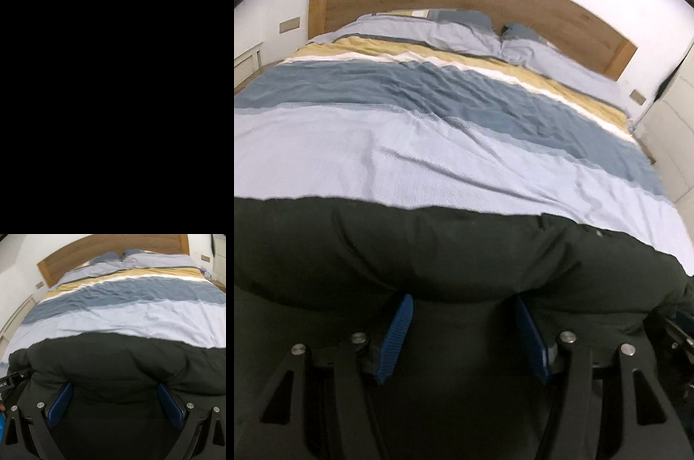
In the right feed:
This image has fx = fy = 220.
Which is nearer to the camera, would you say: the spot at 506,88 or the bed at pixel 431,152? Format: JSON Answer: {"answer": "bed at pixel 431,152"}
Give me the depth of the spot at 616,364. In cm, please. A rough figure will do. Format: JSON Answer: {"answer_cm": 6}
Which lies at a shorter distance from the camera: the spot at 399,87 or the spot at 503,94? Format: JSON Answer: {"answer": "spot at 399,87"}
